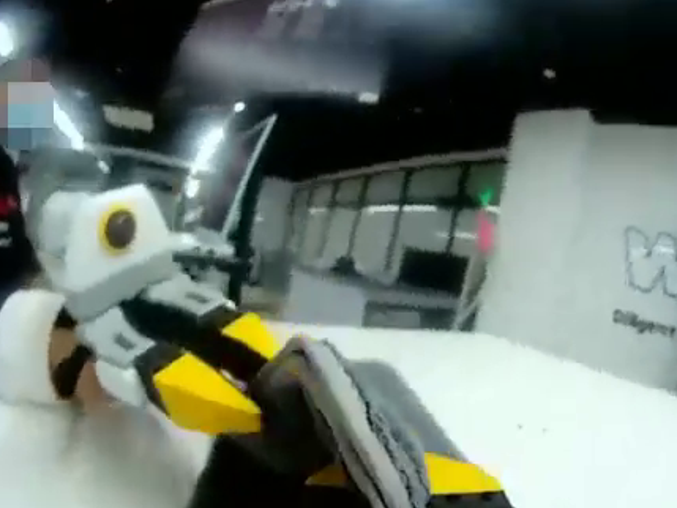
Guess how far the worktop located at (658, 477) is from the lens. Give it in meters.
Approximately 0.162 meters.
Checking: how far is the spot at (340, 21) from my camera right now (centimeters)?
55.6 centimeters.
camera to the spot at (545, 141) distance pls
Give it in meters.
Approximately 2.348 meters.
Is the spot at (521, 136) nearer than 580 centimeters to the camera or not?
yes
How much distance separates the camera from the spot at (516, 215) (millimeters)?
Approximately 2464 millimeters.
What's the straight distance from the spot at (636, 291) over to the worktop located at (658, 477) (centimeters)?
approx 235.1 centimeters
